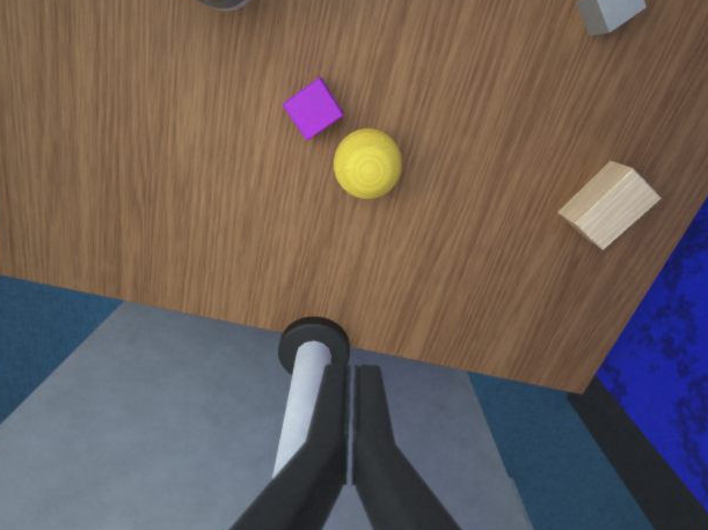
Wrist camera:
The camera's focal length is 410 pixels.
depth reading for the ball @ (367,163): 14.4 inches
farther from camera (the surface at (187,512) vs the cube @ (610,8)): The surface at (187,512)
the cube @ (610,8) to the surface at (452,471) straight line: 26.3 inches
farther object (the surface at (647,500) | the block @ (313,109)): The surface at (647,500)
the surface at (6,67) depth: 15.4 inches
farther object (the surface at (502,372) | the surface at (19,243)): The surface at (502,372)
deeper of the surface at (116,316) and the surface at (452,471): The surface at (116,316)
